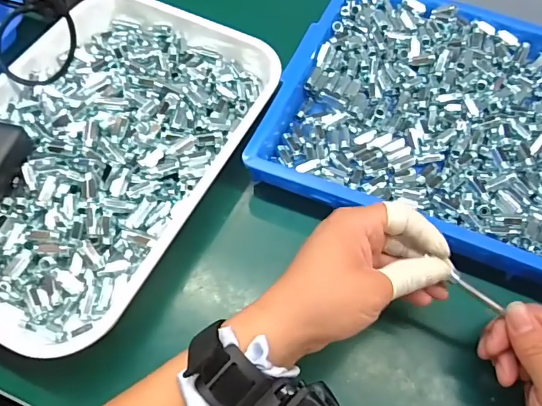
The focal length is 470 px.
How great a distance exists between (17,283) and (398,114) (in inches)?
14.68

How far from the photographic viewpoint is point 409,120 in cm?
46.7

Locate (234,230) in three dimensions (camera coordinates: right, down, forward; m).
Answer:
(-0.033, 0.026, 0.440)

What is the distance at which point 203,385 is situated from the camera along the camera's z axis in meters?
0.284

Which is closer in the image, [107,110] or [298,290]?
[298,290]

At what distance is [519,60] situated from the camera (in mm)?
485

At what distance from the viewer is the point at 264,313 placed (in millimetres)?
294

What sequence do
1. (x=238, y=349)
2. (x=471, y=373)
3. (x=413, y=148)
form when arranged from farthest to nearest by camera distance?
(x=413, y=148)
(x=471, y=373)
(x=238, y=349)

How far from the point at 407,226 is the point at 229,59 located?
28.4 centimetres

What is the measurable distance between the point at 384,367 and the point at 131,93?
32.9 centimetres

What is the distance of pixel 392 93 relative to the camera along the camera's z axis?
479 mm

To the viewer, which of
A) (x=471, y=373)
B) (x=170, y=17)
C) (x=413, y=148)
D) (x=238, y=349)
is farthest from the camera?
(x=170, y=17)

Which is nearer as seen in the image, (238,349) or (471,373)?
(238,349)

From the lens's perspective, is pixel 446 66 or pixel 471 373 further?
pixel 446 66

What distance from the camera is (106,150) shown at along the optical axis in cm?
41.7

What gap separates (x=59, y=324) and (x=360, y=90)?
0.349m

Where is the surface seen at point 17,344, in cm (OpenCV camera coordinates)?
(-18.3, 10.2, 35.3)

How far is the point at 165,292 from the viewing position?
0.414 meters

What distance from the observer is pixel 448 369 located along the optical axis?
0.369 metres

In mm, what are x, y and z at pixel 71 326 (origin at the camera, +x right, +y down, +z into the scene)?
(-156, 98, 382)

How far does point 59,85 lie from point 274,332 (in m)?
0.349

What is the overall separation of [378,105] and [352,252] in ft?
0.741

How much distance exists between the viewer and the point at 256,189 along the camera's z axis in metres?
0.449
